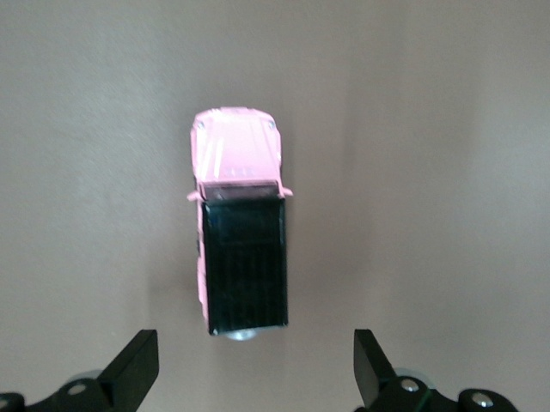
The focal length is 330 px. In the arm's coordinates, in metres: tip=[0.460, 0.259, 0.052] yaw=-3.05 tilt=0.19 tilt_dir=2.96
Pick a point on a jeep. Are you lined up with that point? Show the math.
Jeep: pixel (238, 223)
Where the gripper would land: (254, 327)
Gap right in the picture ≈ -0.006 m
Gap up in the picture ≈ 0.055 m
Picture right, in the arm's axes = (cos(yaw), sin(yaw)) = (cos(-3.05), sin(-3.05)) = (-0.996, -0.091)
Picture up, in the arm's axes = (-sin(yaw), cos(yaw)) = (0.091, -0.996)
Move = gap right × picture right + gap up × picture up = -0.006 × (-0.996, -0.091) + 0.055 × (0.091, -0.996) = (0.011, -0.054) m
Goal = tip + move = (0.460, 0.259) + (0.011, -0.054) = (0.471, 0.205) m
Distance to move = √(0.011² + (-0.054)²) = 0.055 m
Lined up (within 0.02 m)? 0.055 ≥ 0.02, so no
